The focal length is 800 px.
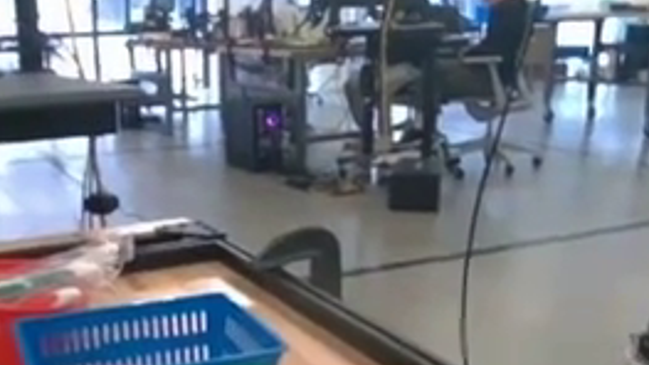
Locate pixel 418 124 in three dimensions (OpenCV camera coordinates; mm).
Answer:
(528, -330, 4955)

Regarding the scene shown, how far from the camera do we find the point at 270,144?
206.43 inches

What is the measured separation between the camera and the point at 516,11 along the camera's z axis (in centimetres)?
501.2

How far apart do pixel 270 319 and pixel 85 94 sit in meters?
0.589

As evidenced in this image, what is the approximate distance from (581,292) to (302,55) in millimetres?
2246

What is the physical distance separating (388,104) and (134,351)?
4257mm

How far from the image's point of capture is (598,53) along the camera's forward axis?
5621 mm

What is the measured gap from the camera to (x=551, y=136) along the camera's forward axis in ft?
19.176

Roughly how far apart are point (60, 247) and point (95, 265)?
0.279 metres

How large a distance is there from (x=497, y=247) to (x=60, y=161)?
2472 millimetres

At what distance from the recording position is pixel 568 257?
365.7 centimetres

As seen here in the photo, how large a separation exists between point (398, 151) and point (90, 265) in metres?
4.412

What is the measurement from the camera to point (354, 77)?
4.746 metres

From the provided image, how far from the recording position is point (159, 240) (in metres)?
0.833

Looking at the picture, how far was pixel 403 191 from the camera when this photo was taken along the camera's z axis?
447.1 cm

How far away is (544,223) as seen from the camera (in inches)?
166.49

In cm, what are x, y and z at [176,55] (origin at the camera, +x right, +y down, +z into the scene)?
(-99.7, -83.8, 533.4)

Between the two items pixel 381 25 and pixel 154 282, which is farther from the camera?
pixel 381 25

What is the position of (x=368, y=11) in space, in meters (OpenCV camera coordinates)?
(0.210, -0.900, 4.469)
